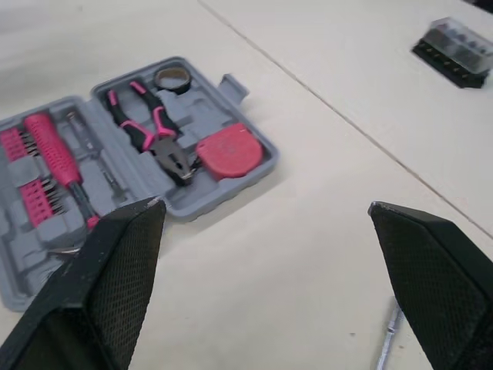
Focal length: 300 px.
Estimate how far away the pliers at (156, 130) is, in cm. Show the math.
Actual size: about 4.6 cm
Edge pixels: (135, 147), (171, 119)
Apparent size = sqrt((171 - 135)^2 + (147 - 119)^2) = 46 px
Distance = focal length * actual size / apparent size = 300 * 4.6 / 46 = 30.0 cm
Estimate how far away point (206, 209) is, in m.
0.266
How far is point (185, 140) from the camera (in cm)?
30.3
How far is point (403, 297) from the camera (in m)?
0.084
